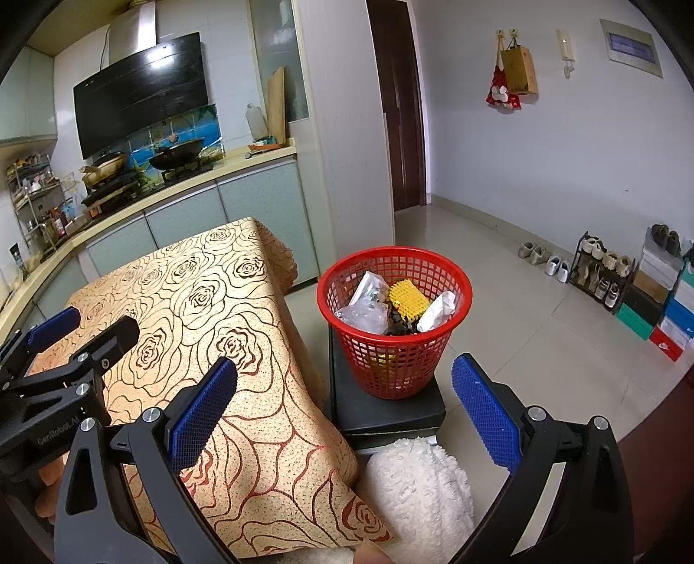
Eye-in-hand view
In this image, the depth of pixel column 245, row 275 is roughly 41 centimetres.
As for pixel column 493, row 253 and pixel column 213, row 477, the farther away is pixel column 493, row 253.
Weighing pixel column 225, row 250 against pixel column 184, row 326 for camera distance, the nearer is pixel column 184, row 326.
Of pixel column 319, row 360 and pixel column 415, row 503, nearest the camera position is pixel column 415, row 503.
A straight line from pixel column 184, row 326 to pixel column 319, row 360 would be 82 centimetres long.
